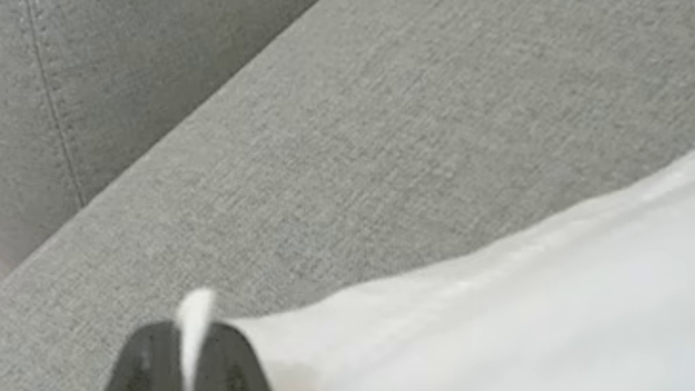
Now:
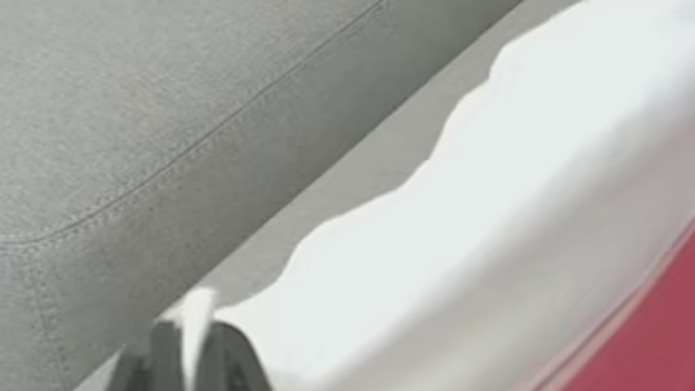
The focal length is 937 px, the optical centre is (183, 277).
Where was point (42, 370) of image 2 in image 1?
[41, 139]
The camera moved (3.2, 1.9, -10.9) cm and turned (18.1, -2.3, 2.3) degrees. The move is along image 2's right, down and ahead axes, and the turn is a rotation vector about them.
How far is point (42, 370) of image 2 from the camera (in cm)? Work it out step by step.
Same point in image 1: (41, 139)
Lens distortion: small
Corrected for the turn = (41, 139) rotated by (-18.1, 2.3, -2.3) degrees = (80, 443)
Shift in y = 443 − 370 = 73 px
Pixels from centre = 443 − 277 = 166 px
Depth = (focal length × move down − pixels from centre × move ahead) / shift = (937 × 1.9 − 166 × (-10.9)) / 73 = (1780.3 − (-1809.4)) / 73 = 3589.7 / 73 = 49.2 cm
